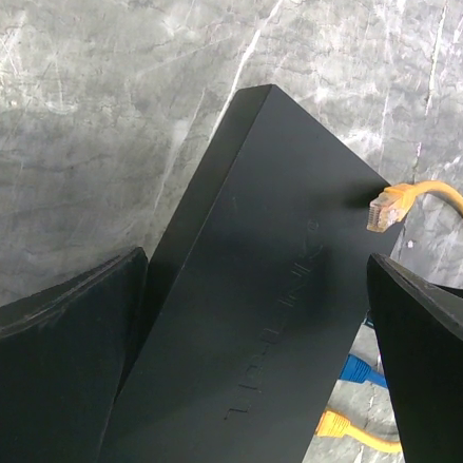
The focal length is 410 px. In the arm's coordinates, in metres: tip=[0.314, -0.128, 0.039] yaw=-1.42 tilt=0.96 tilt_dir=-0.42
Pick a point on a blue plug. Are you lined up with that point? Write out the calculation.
Blue plug: pixel (358, 370)
Where the gripper would land if it went straight down: (250, 260)
Gap right in the picture ≈ 0.072 m
Gap up in the picture ≈ -0.070 m
Picture right, in the arm's axes = (cos(yaw), sin(yaw)) = (cos(-1.42), sin(-1.42)) = (0.150, -0.989)
Picture up, in the arm's axes = (-sin(yaw), cos(yaw)) = (0.989, 0.150)
Move = gap right × picture right + gap up × picture up = 0.072 × (0.150, -0.989) + (-0.070) × (0.989, 0.150) = (-0.058, -0.082) m
New position = tip + move = (0.314, -0.128) + (-0.058, -0.082) = (0.256, -0.210) m
Distance to move = √((-0.058)² + (-0.082)²) = 0.100 m
Lined up (within 0.02 m)? 0.100 ≥ 0.02, so no
